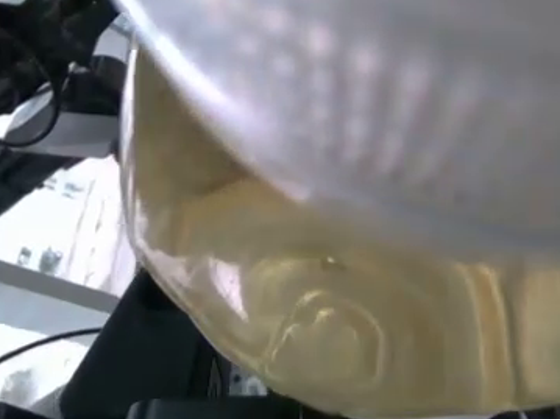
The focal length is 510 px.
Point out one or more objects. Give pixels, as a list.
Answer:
- bottle [423,259]

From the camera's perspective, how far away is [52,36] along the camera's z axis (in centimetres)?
48.9

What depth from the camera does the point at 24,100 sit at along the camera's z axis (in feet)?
1.681

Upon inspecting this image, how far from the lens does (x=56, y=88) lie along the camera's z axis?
50.4cm

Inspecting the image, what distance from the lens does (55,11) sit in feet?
1.598

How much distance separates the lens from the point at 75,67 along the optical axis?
504mm
